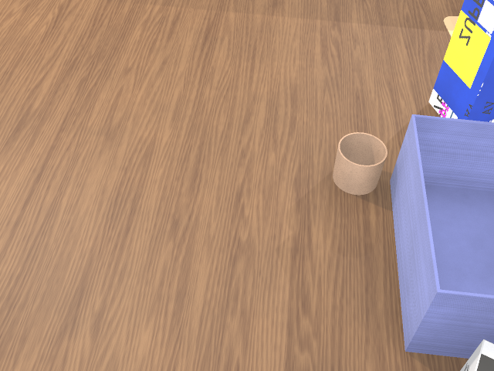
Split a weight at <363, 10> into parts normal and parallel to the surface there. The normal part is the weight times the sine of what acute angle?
90 deg.
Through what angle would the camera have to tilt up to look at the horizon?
48 deg.
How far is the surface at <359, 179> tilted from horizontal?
89 deg.
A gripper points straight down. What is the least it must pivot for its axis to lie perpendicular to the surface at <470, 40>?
90 deg.
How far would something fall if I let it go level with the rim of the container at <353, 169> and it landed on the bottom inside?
0.04 meters.
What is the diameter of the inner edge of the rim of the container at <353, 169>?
0.04 meters.
